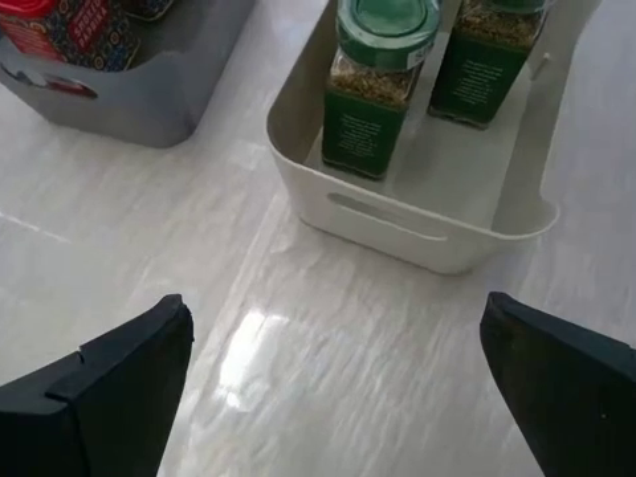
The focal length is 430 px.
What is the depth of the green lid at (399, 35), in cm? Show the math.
Actual size: about 4.1 cm
Edges: (338, 35), (435, 35)
Size in pixels = 435 - 338 = 97 px
Depth = focal length * actual size / size in pixels = 430 * 4.1 / 97 = 18.2 cm
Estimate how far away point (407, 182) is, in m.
0.274
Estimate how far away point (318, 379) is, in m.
0.238
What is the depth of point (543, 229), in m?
0.176
